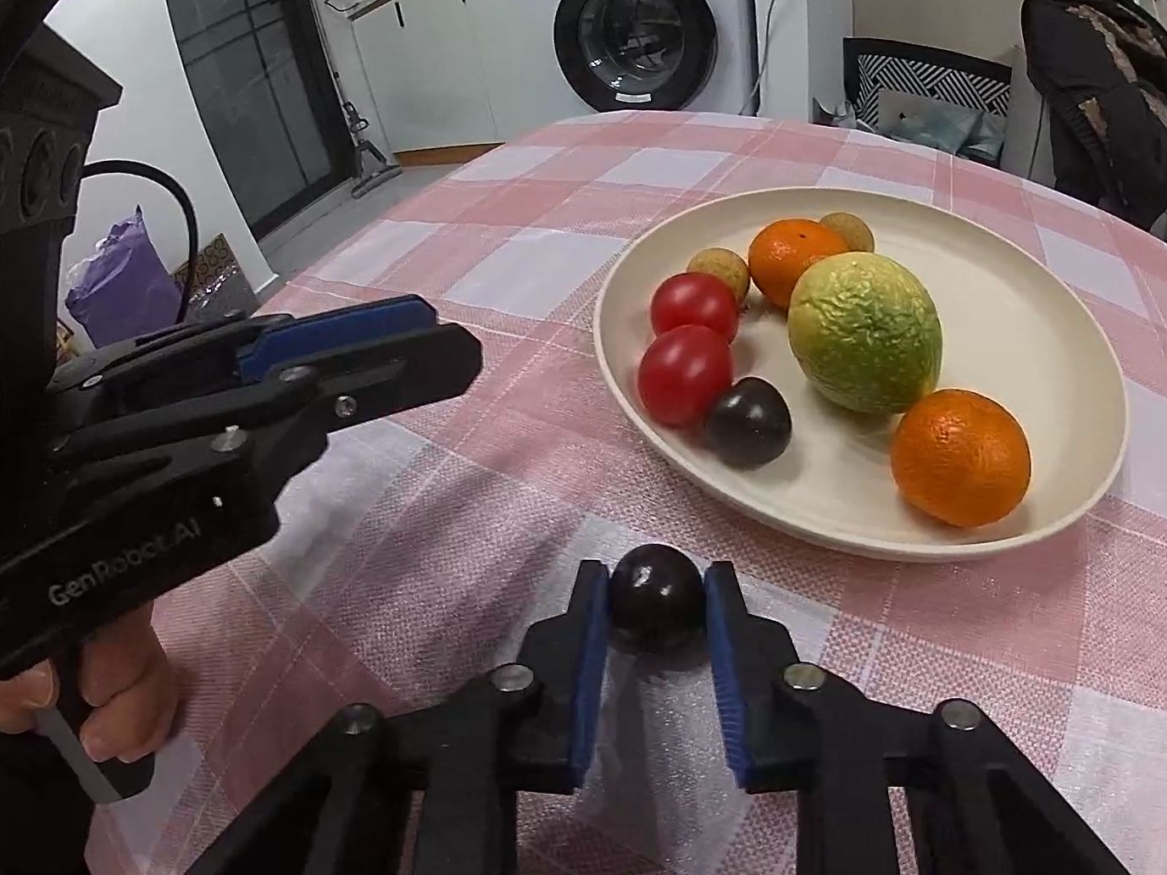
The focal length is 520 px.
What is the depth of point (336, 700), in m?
0.125
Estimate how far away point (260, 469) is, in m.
0.088
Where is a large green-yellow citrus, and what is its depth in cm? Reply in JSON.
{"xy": [865, 331], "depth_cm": 13.8}
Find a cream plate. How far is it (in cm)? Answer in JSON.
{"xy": [1079, 340], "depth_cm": 15.6}
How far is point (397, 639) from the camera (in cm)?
13.8
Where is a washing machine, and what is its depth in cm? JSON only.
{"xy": [654, 28], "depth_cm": 124.1}
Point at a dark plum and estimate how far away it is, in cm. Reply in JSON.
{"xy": [748, 423], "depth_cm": 14.9}
